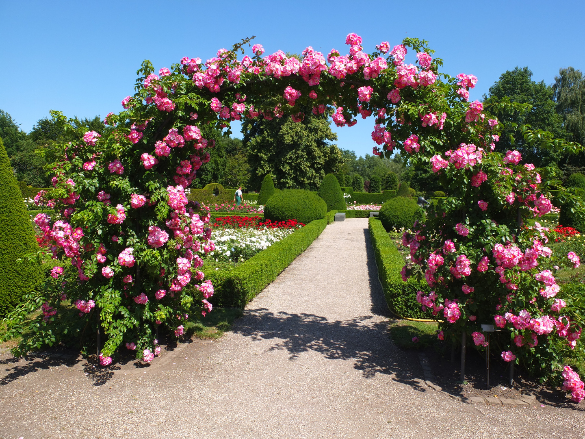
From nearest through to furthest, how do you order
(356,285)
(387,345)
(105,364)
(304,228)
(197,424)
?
1. (197,424)
2. (105,364)
3. (387,345)
4. (356,285)
5. (304,228)

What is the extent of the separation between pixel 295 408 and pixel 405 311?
2886mm

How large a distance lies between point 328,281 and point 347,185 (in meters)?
35.1

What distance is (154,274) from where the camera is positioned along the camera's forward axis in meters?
3.82

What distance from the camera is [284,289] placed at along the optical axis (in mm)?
7074

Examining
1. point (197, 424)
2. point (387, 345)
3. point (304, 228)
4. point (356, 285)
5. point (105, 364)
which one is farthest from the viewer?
point (304, 228)

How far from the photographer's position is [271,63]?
153 inches

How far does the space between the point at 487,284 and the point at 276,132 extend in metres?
25.5

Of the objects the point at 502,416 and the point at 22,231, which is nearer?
the point at 502,416

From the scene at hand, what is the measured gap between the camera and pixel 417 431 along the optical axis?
112 inches

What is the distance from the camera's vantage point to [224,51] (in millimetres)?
3949

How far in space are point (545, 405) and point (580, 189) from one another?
6.20 ft

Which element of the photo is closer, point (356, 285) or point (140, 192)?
point (140, 192)

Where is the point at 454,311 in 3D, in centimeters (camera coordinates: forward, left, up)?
(336, -144, -82)

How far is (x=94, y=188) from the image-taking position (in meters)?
3.49

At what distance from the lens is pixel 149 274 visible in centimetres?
389

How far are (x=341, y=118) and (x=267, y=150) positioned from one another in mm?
24378

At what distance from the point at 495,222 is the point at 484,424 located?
1705mm

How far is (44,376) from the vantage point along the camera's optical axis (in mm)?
3574

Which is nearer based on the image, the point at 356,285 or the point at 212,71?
the point at 212,71

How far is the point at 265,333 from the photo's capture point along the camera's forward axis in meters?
4.95

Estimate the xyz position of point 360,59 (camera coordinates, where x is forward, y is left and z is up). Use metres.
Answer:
(3.75, -0.68, 1.59)

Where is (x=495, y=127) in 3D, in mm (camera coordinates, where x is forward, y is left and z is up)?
(3572, -1917, 875)
